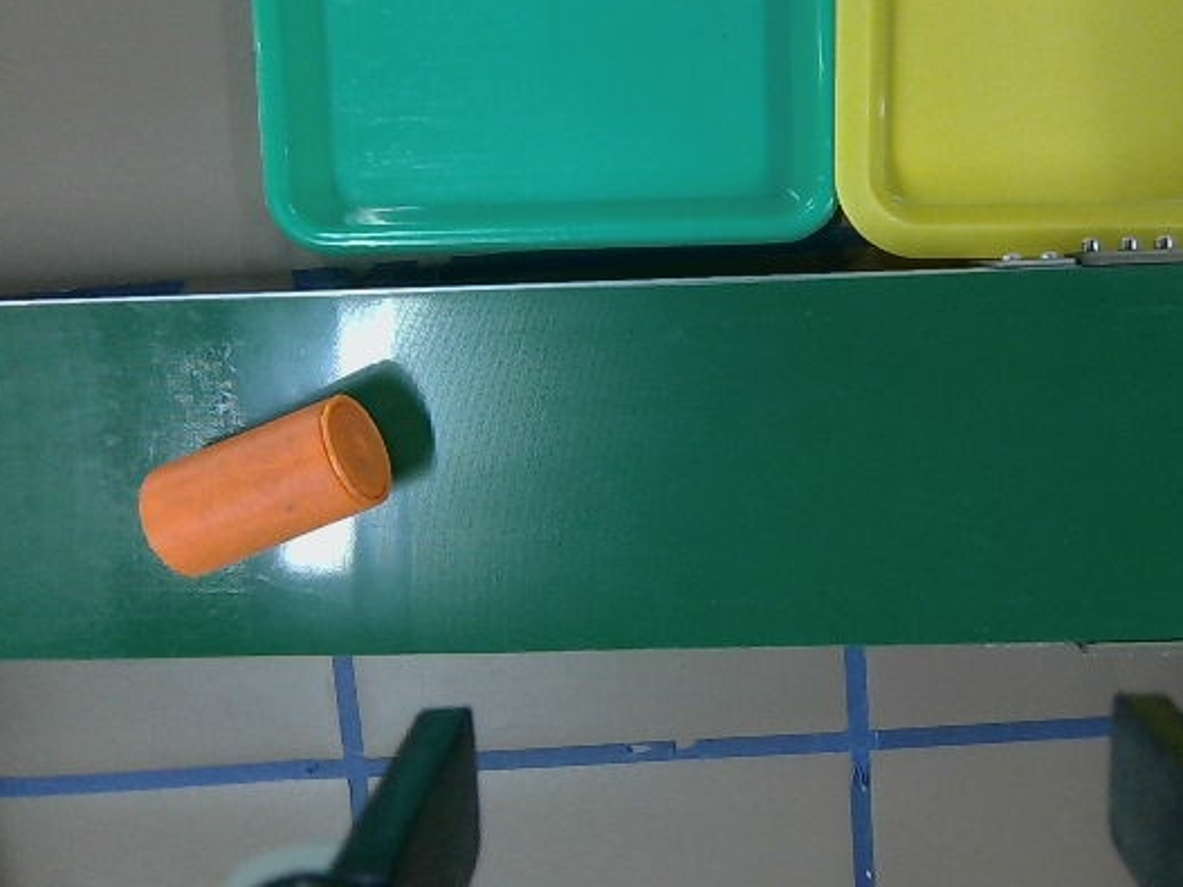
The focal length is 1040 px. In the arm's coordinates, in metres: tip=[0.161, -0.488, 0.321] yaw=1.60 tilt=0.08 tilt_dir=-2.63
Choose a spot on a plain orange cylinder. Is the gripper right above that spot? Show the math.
Plain orange cylinder: pixel (308, 470)
Where the gripper would land: (766, 468)
Offset right in the image: about -0.173 m
Offset up in the image: about 0.006 m
Image right, in the arm's axes = (cos(yaw), sin(yaw)) = (cos(1.60), sin(1.60)) = (-0.029, 1.000)
Image up, in the arm's axes = (-sin(yaw), cos(yaw)) = (-1.000, -0.029)
Move = offset right * image right + offset up * image up = -0.173 * (-0.029, 1.000) + 0.006 * (-1.000, -0.029) = (-0.001, -0.173) m
Target = tip + move = (0.161, -0.488) + (-0.001, -0.173) = (0.160, -0.661) m
Length of the move = sqrt((-0.001)^2 + (-0.173)^2) = 0.173 m
Lined up (within 0.02 m)? 0.173 >= 0.02, so no
